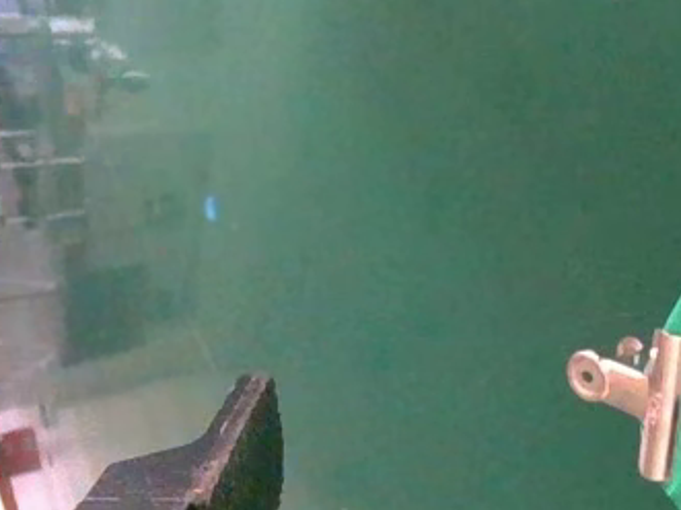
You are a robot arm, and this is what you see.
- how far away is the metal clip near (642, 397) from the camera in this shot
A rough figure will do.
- About 417 millimeters.
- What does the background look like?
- It is mostly a smooth green surface, with a blurry, cluttered room-like area on the left.
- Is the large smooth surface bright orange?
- No, it's green.
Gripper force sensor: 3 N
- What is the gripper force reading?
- The gripper force sensor reads 3 N.
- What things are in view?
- A metal clip, a dark gripper-like part, a green surface, a small blue spot and blurry clutter are in view.
